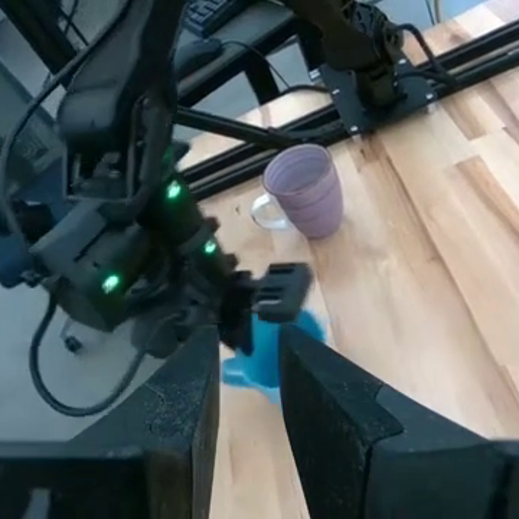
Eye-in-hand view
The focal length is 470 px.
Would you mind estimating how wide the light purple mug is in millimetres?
99
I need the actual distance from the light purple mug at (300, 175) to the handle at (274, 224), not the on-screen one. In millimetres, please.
71
